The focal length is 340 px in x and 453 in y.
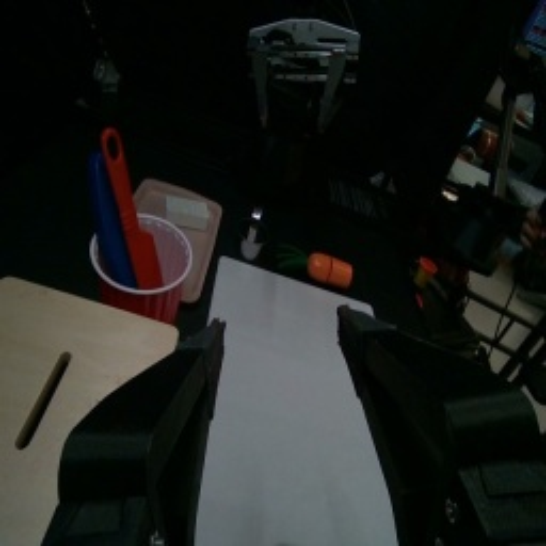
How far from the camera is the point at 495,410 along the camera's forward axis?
0.073 m

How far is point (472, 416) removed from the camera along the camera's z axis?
72 millimetres

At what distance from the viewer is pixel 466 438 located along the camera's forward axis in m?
0.071

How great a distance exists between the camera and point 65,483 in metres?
0.069

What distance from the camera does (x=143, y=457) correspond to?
0.227 feet

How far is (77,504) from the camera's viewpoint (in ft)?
0.226

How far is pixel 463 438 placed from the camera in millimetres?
71
